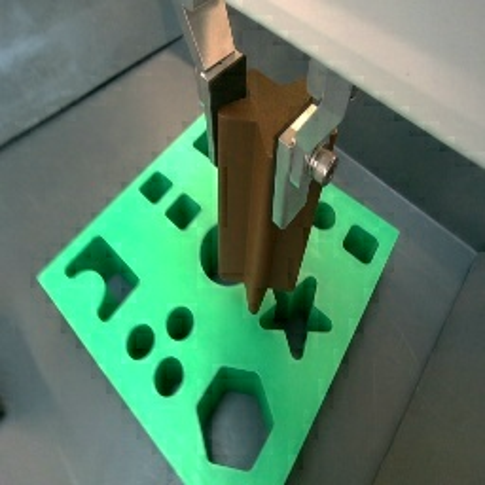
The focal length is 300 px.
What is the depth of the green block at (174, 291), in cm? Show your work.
True span ≈ 24.1 cm
Opposite edges: (72, 240), (334, 371)
Span in pixels = √((334 - 72)² + (371 - 240)²) = 293 px
Depth = focal length · true span / span in pixels = 300 · 24.1 / 293 = 24.7 cm
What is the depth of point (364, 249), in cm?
28.3
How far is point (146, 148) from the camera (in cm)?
39.8
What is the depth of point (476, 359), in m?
0.23
